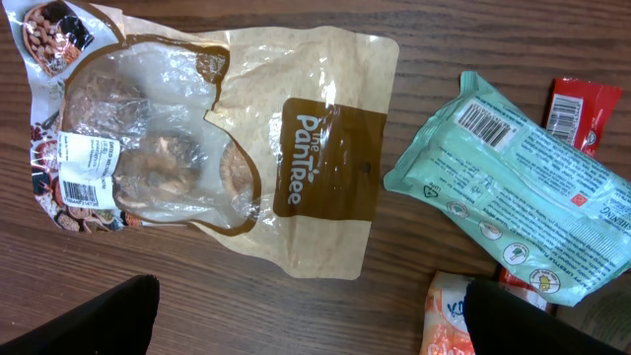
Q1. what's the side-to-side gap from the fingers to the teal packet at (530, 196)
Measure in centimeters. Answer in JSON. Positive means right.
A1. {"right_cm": 11.4}

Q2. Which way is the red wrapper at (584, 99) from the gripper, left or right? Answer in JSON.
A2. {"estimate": "right"}

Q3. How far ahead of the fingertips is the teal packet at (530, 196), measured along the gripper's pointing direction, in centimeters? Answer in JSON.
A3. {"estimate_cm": 7.6}

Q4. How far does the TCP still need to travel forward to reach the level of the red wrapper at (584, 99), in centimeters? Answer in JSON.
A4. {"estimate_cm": 10.9}

